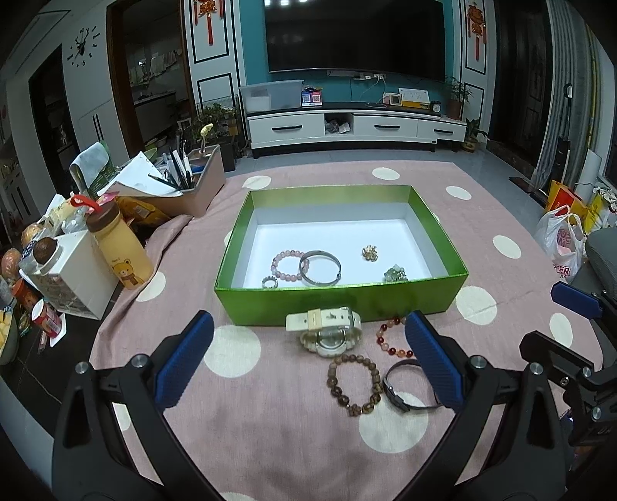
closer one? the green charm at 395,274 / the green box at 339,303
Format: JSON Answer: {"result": "green box"}
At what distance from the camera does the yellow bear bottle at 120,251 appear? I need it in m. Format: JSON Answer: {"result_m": 0.275}
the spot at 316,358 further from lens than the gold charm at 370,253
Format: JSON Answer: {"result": false}
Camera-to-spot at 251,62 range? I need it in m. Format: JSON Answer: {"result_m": 1.544}
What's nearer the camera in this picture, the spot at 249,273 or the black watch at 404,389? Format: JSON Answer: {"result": "black watch at 404,389"}
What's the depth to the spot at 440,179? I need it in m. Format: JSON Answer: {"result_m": 0.543}
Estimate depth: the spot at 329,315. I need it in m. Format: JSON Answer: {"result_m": 0.217}
